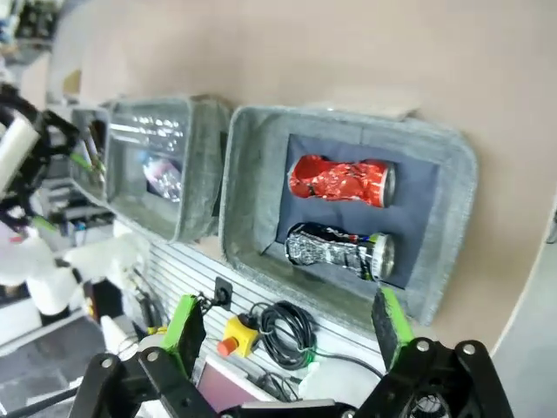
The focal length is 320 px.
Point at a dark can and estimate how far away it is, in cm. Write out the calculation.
Location: (312, 243)
Edge pixels: (284, 243), (394, 259)
Apparent size = √((394 - 284)² + (259 - 243)²) = 111 px
True size ≈ 13.7 cm
Depth = focal length · true size / apparent size = 320 · 13.7 / 111 = 39.5 cm
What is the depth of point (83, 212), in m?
2.188
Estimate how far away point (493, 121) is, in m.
0.281
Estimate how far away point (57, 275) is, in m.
0.743
